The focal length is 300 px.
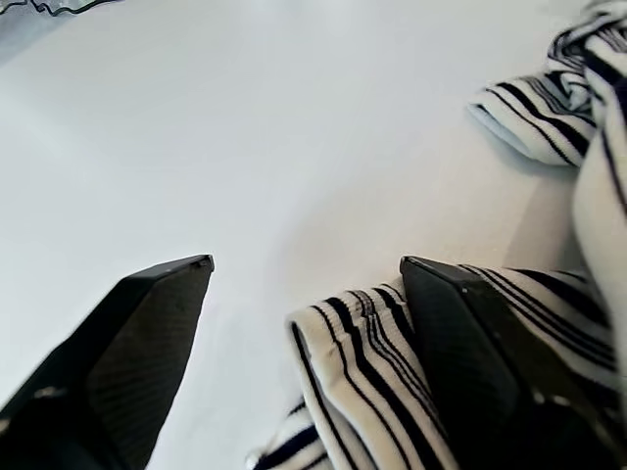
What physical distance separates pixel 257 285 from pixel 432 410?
72 mm

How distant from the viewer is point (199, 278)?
0.09 metres

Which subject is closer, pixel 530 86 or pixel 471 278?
pixel 471 278

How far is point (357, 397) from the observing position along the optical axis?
8.0 cm

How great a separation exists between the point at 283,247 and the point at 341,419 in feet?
0.23

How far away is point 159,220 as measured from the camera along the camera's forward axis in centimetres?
15.1

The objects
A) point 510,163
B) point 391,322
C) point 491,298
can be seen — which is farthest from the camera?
point 510,163

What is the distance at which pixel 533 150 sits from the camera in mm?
124

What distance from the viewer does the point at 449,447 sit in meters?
0.07

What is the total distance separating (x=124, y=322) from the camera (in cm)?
5.7

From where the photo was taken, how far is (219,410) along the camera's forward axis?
0.09 m

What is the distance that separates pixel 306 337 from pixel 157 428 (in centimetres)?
4.3

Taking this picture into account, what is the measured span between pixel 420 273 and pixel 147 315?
66mm

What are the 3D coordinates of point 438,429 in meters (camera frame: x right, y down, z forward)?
(0.030, 0.043, 0.072)

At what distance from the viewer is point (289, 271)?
4.56 inches

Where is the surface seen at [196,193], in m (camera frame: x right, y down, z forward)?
(-0.062, -0.030, 0.156)

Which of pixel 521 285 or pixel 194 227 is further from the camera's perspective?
pixel 194 227
